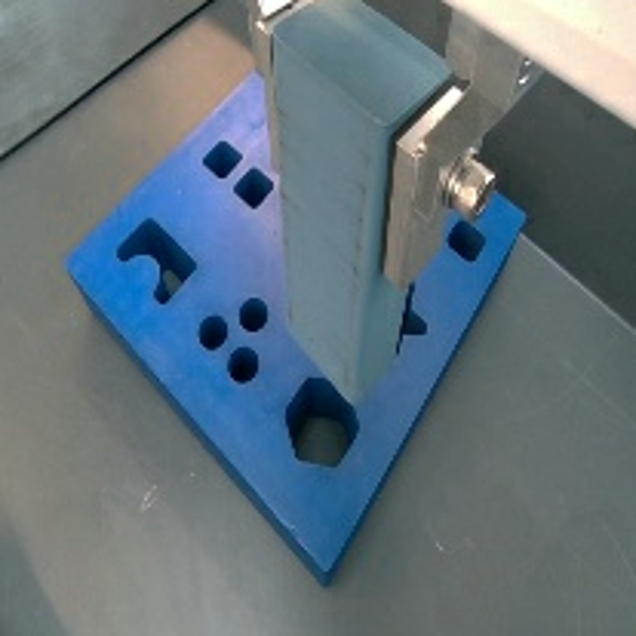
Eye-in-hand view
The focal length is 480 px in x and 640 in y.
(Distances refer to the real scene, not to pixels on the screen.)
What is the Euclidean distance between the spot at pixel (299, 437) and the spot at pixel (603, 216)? ~10.0 in
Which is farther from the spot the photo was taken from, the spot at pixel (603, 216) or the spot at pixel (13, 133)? the spot at pixel (13, 133)
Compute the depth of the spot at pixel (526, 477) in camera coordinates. ~12.6 in
